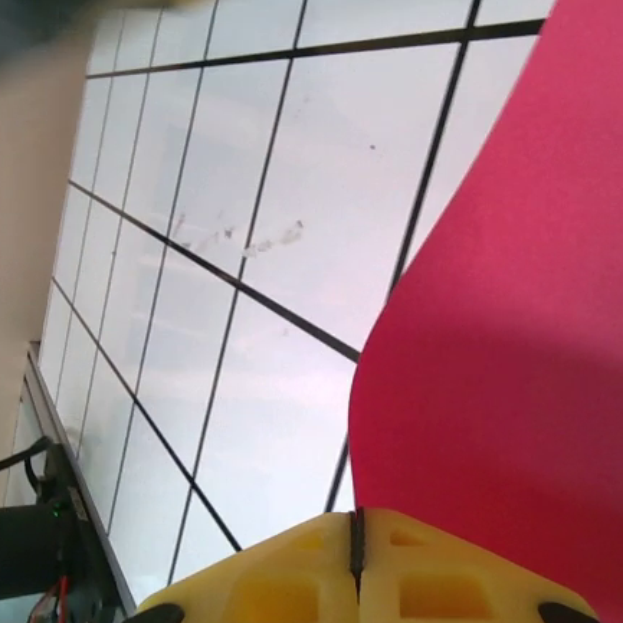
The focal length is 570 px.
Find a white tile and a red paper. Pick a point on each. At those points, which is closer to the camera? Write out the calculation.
White tile: at (357, 123), depth ≈ 19.6 cm
Red paper: at (581, 384), depth ≈ 11.7 cm
Comparison: 11.7 < 19.6
Answer: red paper
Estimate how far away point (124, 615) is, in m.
0.331
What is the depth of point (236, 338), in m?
0.253
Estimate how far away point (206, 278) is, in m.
0.285
